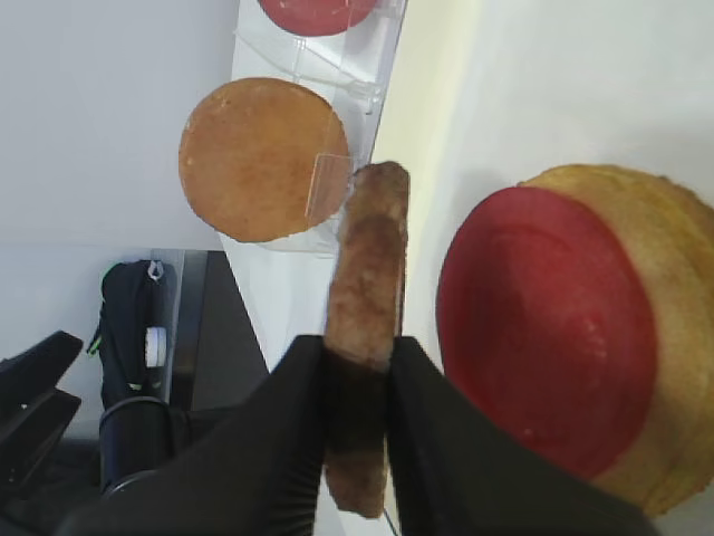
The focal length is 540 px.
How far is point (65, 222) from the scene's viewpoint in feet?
2.403

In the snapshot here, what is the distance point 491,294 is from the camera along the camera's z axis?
16.6 cm

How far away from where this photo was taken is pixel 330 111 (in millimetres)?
302

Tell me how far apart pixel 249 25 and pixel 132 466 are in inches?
18.43

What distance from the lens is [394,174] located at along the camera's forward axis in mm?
132

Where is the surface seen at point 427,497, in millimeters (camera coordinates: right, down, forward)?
(8, 30, 67)

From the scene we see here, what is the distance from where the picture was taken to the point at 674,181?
14.1 centimetres

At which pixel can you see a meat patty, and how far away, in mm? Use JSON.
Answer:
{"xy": [366, 279], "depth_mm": 111}

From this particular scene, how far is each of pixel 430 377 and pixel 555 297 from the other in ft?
0.201

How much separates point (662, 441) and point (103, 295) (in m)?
1.457

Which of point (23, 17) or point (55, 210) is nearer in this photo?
point (23, 17)

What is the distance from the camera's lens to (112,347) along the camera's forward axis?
1.375 meters

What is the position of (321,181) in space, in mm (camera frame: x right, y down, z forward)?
(-22, -40, 315)

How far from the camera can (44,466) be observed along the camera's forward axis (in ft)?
1.199

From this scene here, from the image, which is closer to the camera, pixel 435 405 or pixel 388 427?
pixel 435 405

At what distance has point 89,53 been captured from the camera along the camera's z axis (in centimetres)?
67.2

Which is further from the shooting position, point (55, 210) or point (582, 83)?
point (55, 210)

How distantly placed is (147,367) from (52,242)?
1.912 ft
